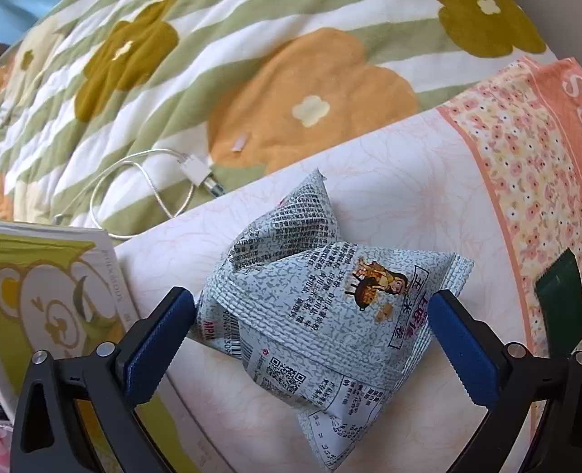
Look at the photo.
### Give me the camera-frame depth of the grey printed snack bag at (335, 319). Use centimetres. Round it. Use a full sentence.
The depth of the grey printed snack bag at (335, 319) is 10 centimetres.

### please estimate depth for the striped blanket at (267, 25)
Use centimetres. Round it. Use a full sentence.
The striped blanket at (267, 25) has a depth from the camera of 34 centimetres.

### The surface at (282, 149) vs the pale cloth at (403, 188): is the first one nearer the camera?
No

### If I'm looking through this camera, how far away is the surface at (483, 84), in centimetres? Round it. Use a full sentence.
Seen from the camera, the surface at (483, 84) lies at a depth of 16 centimetres.

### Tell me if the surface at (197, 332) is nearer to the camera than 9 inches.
Yes

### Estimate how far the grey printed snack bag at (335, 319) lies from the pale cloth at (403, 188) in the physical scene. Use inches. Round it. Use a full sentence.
The distance of the pale cloth at (403, 188) from the grey printed snack bag at (335, 319) is about 4 inches.

